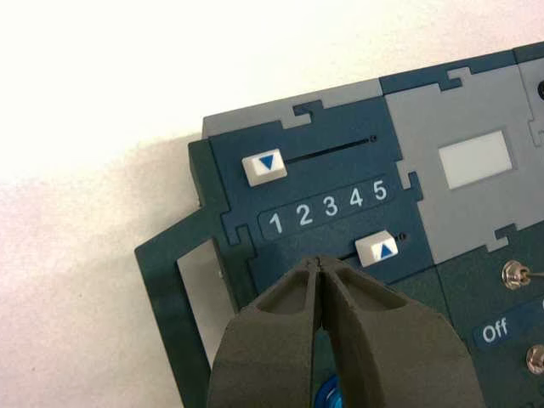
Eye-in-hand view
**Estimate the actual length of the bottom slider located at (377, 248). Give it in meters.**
0.020m

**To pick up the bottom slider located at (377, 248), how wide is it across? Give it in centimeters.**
1.4cm

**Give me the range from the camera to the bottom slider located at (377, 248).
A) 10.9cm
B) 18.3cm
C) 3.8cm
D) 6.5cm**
B

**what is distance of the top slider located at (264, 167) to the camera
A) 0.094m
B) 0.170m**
B

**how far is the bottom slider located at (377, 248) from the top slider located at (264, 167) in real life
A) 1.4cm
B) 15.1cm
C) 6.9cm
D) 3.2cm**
C

